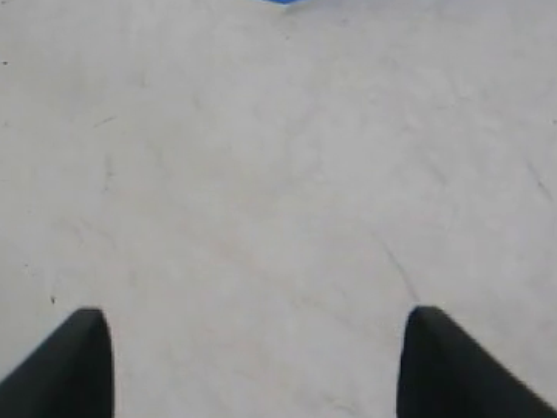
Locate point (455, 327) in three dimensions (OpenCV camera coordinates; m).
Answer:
(0.026, 0.017, 0.114)

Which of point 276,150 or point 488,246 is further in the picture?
point 276,150

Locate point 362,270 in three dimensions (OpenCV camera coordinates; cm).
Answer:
(2.4, 1.7, 21.7)

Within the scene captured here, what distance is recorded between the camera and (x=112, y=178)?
1.016 feet

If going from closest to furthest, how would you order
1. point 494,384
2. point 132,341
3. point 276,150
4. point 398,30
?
1. point 494,384
2. point 398,30
3. point 276,150
4. point 132,341

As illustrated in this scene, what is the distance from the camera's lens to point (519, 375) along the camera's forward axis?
18.4 cm

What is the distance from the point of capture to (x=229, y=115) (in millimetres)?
258

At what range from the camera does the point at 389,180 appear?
0.210 meters

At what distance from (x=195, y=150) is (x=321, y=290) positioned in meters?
0.074

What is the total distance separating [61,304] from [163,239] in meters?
0.081

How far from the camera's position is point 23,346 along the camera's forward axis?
1.189 ft

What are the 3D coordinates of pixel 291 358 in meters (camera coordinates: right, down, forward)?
(0.004, 0.045, 0.237)

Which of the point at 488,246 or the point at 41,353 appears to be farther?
the point at 488,246

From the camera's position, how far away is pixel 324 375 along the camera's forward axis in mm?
228

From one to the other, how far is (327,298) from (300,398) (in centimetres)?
3.3

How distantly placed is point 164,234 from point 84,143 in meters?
0.070

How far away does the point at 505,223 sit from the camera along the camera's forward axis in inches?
7.32

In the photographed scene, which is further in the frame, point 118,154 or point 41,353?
point 118,154

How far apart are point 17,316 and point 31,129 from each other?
3.55 inches

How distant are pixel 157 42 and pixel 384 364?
15.0cm

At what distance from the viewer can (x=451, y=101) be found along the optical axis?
19.6 centimetres

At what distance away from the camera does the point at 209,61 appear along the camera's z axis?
10.44 inches

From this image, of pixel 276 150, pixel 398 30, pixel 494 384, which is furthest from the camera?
pixel 276 150
